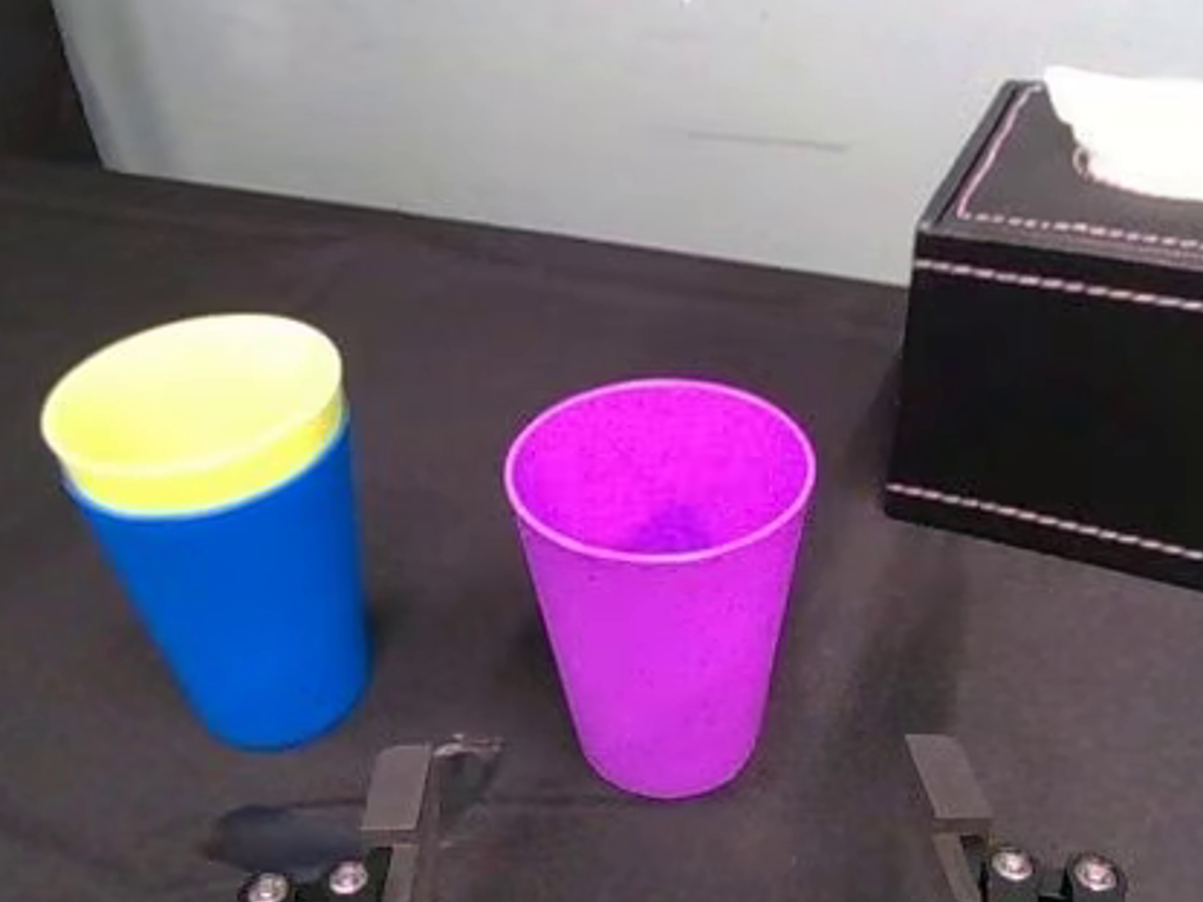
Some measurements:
Along its longest axis, the purple cup at pixel (657, 495) measures 9 cm.
The span of the purple cup at pixel (657, 495) from edge to edge is 5 cm.
The estimated distance from the purple cup at pixel (657, 495) to the blue cup at pixel (247, 591) is 10 cm.
